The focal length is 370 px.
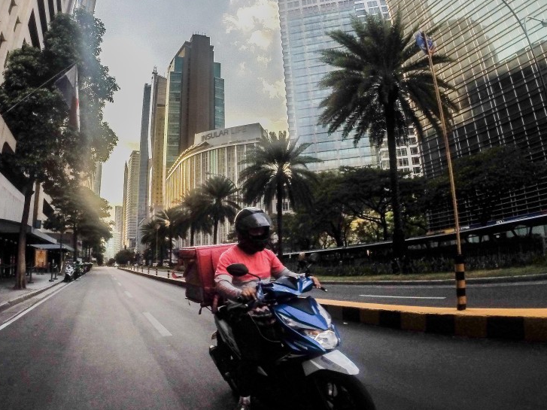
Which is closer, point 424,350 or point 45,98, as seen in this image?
point 424,350

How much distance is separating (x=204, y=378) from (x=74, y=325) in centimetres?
477

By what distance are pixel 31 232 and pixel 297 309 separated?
855 inches

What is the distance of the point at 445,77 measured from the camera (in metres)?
48.0

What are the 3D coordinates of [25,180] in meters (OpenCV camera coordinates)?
(-11.56, -1.14, 16.24)

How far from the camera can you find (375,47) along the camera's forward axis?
65.7ft

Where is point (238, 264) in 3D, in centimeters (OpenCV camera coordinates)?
(-27, 45, 272)

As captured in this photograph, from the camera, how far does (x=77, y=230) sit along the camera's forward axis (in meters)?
45.2

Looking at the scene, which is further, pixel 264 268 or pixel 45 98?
pixel 45 98

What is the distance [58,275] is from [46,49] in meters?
26.4

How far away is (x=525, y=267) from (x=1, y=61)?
1378 inches

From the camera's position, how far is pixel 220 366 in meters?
3.31

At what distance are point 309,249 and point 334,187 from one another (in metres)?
23.3

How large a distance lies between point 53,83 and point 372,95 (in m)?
15.9

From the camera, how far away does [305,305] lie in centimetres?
264

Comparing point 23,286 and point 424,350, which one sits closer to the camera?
point 424,350

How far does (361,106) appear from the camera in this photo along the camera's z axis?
69.1 ft

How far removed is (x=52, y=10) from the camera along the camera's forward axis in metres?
40.3

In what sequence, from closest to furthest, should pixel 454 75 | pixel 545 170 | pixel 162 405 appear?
pixel 162 405
pixel 545 170
pixel 454 75

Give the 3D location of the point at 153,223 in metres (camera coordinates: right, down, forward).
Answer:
(-21.83, 3.48, 65.13)

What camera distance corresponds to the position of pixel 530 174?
2921cm

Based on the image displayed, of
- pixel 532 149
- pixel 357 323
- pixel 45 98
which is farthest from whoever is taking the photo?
pixel 532 149

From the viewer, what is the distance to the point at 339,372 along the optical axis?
2208 millimetres
